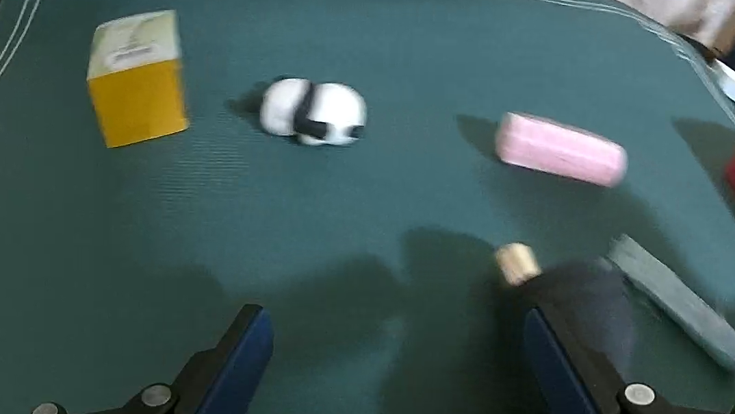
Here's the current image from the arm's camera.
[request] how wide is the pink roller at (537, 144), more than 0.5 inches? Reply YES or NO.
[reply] YES
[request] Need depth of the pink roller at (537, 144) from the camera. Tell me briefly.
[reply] The pink roller at (537, 144) sits about 8.2 inches away.
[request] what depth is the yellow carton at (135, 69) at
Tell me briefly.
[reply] 6.0 inches, roughly.
